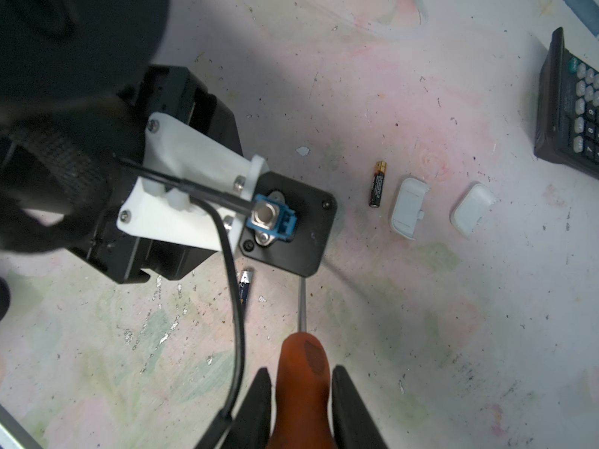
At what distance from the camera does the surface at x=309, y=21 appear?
10.9 inches
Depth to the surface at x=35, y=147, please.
3.2 inches
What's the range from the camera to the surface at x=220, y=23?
10.2 inches
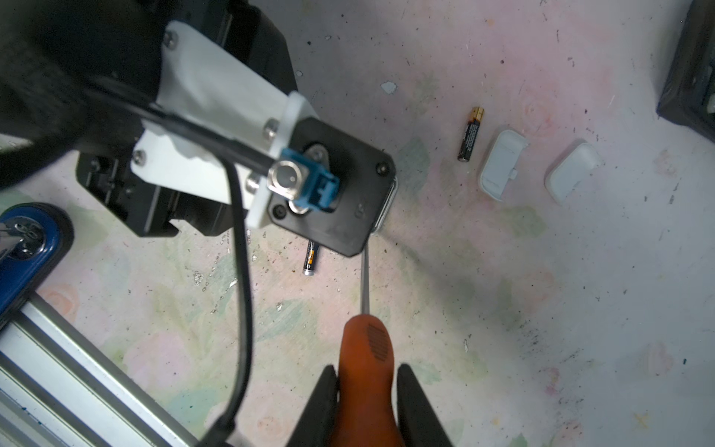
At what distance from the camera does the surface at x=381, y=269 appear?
8.8 inches
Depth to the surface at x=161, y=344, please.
7.9 inches
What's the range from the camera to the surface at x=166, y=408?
8.1 inches
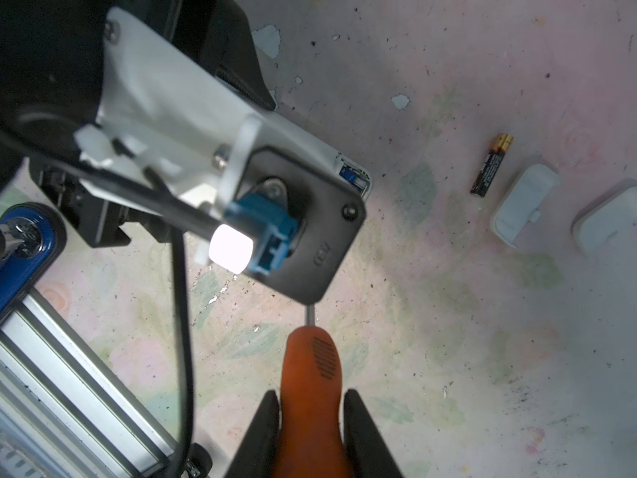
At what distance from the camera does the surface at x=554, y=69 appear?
8.1 inches
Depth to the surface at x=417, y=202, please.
8.4 inches
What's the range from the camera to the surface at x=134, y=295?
8.2 inches
